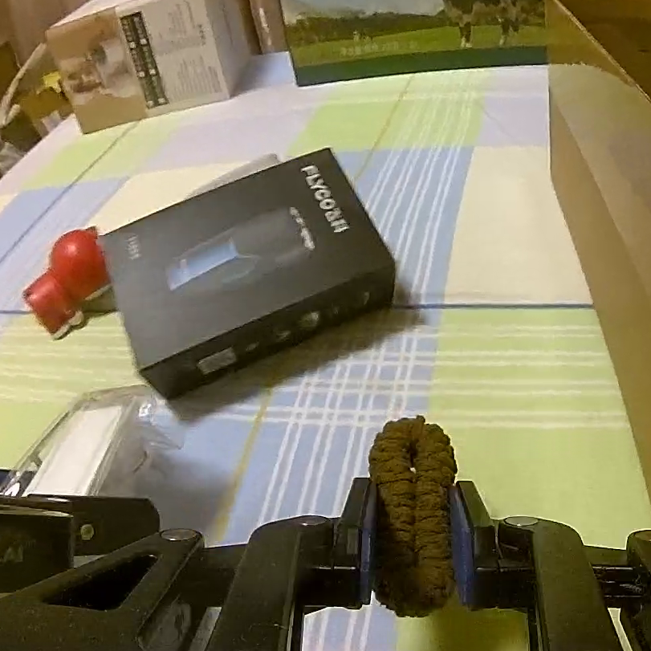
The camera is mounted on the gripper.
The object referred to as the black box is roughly 4.8 inches long.
